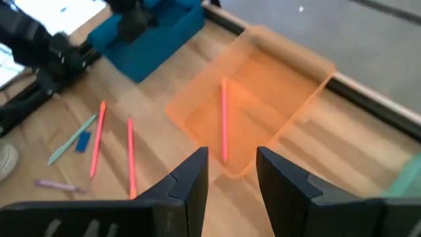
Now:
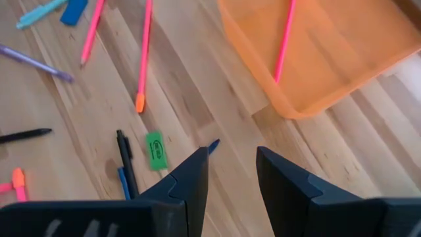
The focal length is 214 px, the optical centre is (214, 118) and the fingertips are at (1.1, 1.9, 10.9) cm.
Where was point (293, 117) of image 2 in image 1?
[244, 173]
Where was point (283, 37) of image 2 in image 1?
[222, 118]
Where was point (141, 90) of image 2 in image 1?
[132, 185]
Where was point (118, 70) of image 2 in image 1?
[115, 175]
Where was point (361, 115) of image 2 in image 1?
[293, 156]
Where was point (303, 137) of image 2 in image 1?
[254, 186]
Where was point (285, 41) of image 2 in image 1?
[223, 121]
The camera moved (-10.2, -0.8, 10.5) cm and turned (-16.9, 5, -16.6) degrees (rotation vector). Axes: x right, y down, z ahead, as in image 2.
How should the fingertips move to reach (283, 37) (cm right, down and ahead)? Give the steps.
In image 1: (222, 118)
Lens distortion: small
With the camera's turn undone = (222, 118) rotated by (16.9, -5, 16.6) degrees = (212, 54)
Parallax in x = 212 - 283 = -71 px
Pixels from centre = 212 - 214 = -2 px
Depth = (focal length · move right - pixels from centre · move ahead) / parallax = (214 · (-10.2) - (-2) · 10.5) / (-71) = (-2182.8 - (-21)) / (-71) = -2161.8 / (-71) = 30.4 cm
Right of the camera ≈ 9.9 cm
Down from the camera ≈ -11.7 cm
From the fingertips = (right, down, depth) - fingertips = (9.9, -11.7, 30.4) - (1.1, 1.9, 10.9) = (8.8, -13.6, 19.5) cm
Between the fingers? no
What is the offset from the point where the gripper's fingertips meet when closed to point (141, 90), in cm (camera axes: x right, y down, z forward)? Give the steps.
In image 1: (132, 185)
Lens distortion: small
With the camera's turn undone = (132, 185) rotated by (16.9, -5, 16.6) degrees = (106, 93)
Parallax in x = 106 - 141 = -35 px
Pixels from centre = 106 - 214 = -108 px
Depth = (focal length · move right - pixels from centre · move ahead) / parallax = (214 · (-10.2) - (-108) · 10.5) / (-35) = (-2182.8 - (-1134)) / (-35) = -1048.8 / (-35) = 30.0 cm
Right of the camera ≈ -10.4 cm
Down from the camera ≈ -4.0 cm
From the fingertips = (right, down, depth) - fingertips = (-10.4, -4.0, 30.0) - (1.1, 1.9, 10.9) = (-11.5, -5.9, 19.1) cm
Between the fingers? no
